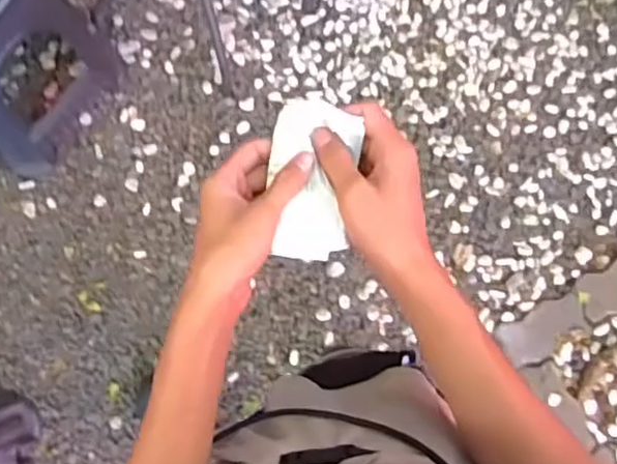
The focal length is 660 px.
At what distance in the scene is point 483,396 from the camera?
45.5 centimetres

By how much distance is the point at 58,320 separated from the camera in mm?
1564

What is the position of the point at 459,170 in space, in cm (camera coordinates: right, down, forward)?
(37.0, -14.6, 164.0)

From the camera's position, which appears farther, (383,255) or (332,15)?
(332,15)

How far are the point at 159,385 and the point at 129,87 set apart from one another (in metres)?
1.332

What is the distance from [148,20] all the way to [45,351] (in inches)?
33.74

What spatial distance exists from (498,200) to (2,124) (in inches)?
46.53

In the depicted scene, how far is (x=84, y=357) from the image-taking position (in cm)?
156.2

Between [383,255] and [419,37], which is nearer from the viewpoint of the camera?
[383,255]

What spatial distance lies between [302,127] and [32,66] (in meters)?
1.395

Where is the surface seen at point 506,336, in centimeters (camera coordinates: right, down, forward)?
(48.2, 25.8, 159.1)

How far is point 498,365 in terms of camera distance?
45.6cm

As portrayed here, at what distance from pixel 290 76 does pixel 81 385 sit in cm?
92.2

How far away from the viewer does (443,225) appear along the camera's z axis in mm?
1608

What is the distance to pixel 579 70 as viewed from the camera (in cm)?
174.1

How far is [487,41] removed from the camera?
172.1 centimetres

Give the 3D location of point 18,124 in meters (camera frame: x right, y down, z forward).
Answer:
(-0.666, -0.240, 1.514)

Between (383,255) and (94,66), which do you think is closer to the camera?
(383,255)

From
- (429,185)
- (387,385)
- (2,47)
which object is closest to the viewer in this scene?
(387,385)

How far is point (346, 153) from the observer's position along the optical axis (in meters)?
0.487

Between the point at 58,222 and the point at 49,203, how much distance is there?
52mm

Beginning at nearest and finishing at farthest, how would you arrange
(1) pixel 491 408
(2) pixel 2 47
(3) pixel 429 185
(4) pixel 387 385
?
1. (1) pixel 491 408
2. (4) pixel 387 385
3. (2) pixel 2 47
4. (3) pixel 429 185

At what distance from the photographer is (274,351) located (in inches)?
59.62
